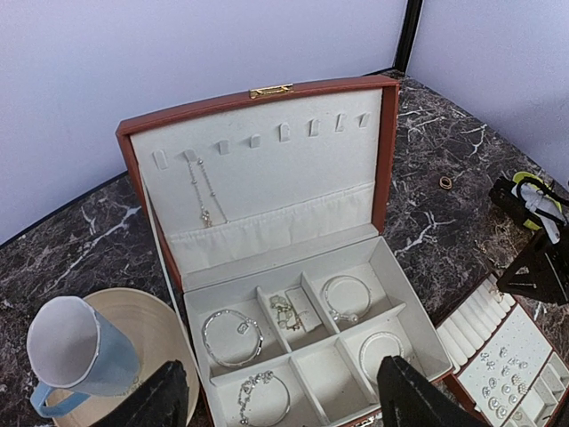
Depth of the point at x=204, y=219 from the viewer, in millimeters? No need to be exact. Digits only.
Answer:
271
Say how far the point at x=348, y=392 is from the point at x=456, y=307. Use millimeters. No need to be exact. Digits only.
Answer:
163
Answer this for the image: the point at x=428, y=277 closer to the camera than the point at x=456, y=307?
Answer:
No
So how far away from us is the point at x=428, y=182 in this picture, in millimeters? No need to be exact. Digits only.
Answer:
467
In three-dimensional space, how far apart are the point at x=428, y=182 and the point at x=428, y=277, in millimeters? No need to be exact. Digits only.
Answer:
180
Estimate how far from the lens the point at x=317, y=165 is. Use millimeters. No need to be exact. Digits only.
Answer:
277
what is distance of the point at x=348, y=392 to the camera
Use millimeters. No need to be exact. Digits only.
Answer:
275
Distance from camera to the point at x=259, y=152: does it exceed 500mm?
Answer:
No
